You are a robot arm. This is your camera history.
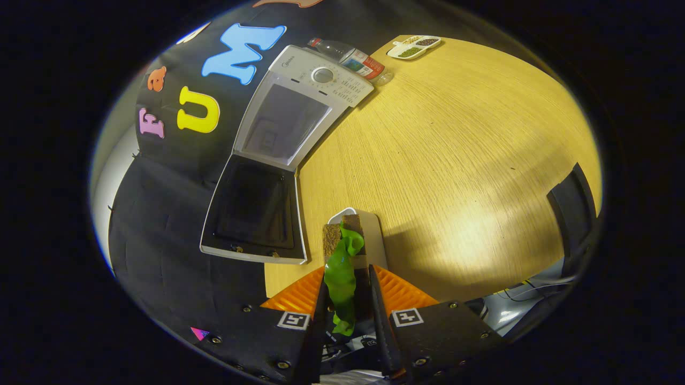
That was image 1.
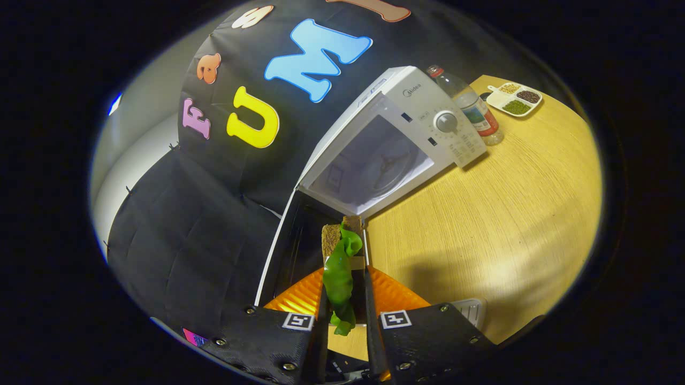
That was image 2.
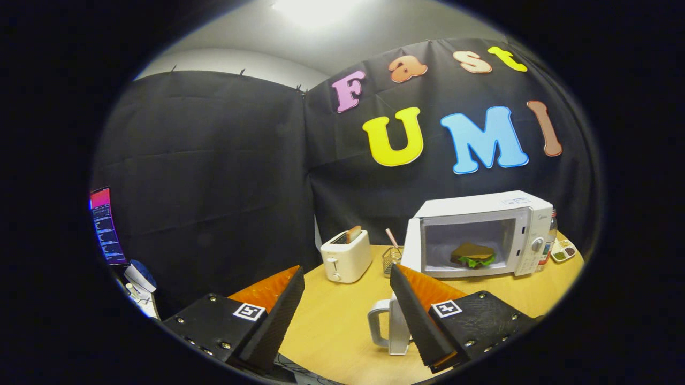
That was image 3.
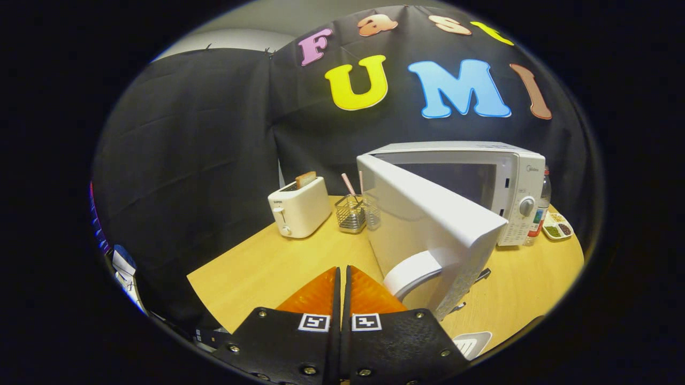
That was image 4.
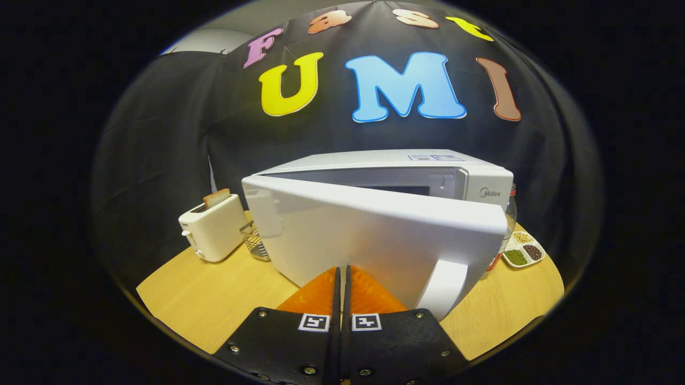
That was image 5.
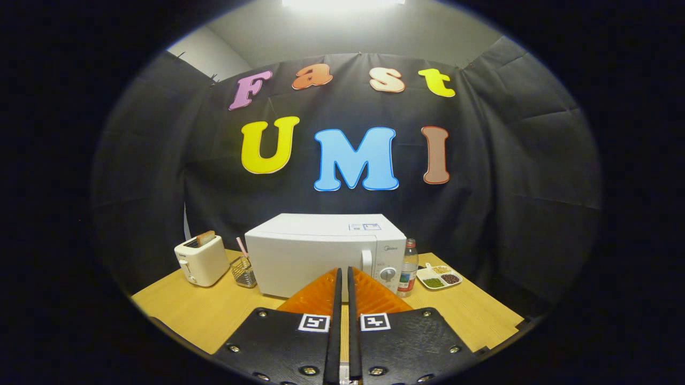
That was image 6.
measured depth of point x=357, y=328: 0.061 meters.
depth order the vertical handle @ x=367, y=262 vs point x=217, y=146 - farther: Point x=217, y=146.
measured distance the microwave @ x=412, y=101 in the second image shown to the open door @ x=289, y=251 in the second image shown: 0.337 meters.
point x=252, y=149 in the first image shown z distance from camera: 0.453 meters.
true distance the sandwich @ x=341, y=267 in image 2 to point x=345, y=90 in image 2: 0.609 meters.
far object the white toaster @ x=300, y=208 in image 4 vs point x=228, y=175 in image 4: Point x=228, y=175 in image 4.
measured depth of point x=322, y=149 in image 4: 0.790 meters.
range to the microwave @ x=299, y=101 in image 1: 0.340 meters.
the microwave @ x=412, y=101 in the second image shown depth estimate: 0.206 meters.
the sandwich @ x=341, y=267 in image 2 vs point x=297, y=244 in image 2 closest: The sandwich @ x=341, y=267 in image 2.
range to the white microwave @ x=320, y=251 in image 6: 0.363 meters.
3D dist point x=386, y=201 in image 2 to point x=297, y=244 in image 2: 0.242 meters.
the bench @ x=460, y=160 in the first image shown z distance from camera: 0.174 meters.
